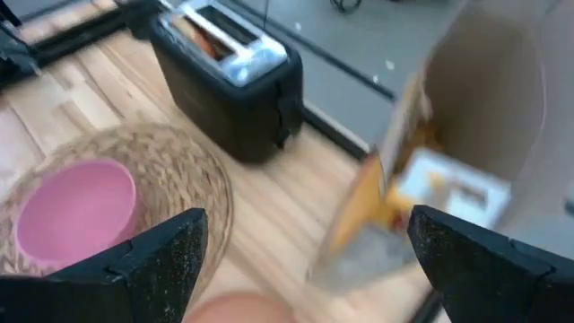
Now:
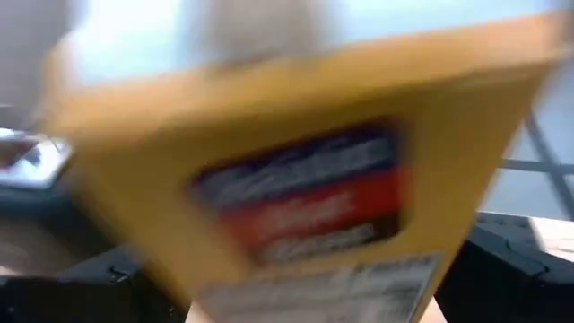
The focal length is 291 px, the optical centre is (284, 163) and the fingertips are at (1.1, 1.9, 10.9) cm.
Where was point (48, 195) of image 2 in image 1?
[242, 92]
